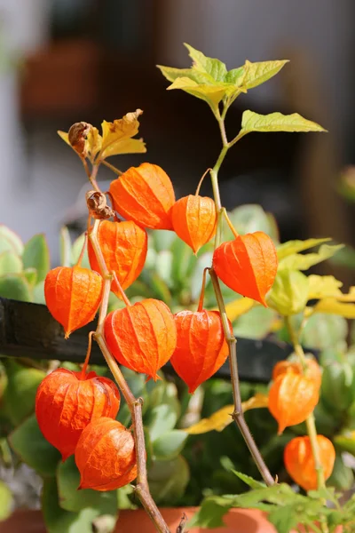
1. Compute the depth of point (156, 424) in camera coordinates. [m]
0.717 metres
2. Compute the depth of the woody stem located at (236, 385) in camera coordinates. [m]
0.621 metres
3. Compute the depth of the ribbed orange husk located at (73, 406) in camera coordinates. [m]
0.591 metres
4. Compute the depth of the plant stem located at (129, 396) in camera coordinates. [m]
0.588 metres
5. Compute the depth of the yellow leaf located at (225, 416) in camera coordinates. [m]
0.720 metres
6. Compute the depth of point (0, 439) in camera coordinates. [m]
0.794 metres
